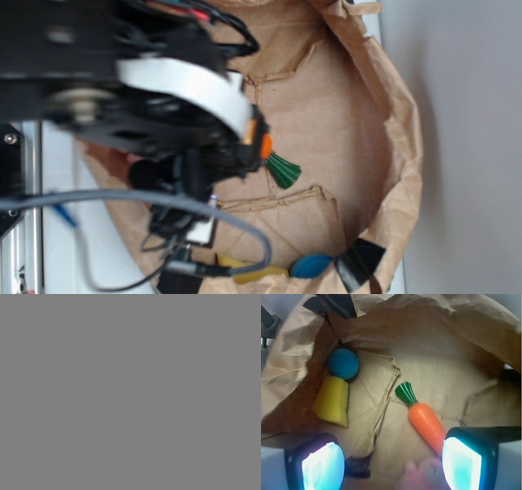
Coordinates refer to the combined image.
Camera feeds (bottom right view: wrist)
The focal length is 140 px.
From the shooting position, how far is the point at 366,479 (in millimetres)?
166

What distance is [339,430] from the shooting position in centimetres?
18.2

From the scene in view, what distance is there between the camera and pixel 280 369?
3.89 inches

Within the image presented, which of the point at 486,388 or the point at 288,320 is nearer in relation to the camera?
the point at 288,320

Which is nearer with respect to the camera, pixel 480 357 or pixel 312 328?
pixel 312 328

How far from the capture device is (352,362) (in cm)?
17.6

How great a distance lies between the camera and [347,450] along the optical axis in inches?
6.91

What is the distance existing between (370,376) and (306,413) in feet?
0.32

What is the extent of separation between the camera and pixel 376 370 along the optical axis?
19.6 cm

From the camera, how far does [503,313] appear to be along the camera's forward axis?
4.05 inches

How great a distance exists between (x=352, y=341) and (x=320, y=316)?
101mm

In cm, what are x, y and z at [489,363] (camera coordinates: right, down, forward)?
(14.3, -4.2, 17.4)

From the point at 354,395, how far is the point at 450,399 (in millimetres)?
135

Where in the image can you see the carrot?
(424,420)

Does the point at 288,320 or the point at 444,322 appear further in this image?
the point at 444,322

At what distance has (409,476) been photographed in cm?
14.2

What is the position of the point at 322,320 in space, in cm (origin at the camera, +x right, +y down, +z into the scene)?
(-4.6, -5.4, 9.6)

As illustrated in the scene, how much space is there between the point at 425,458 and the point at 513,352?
6.00 inches
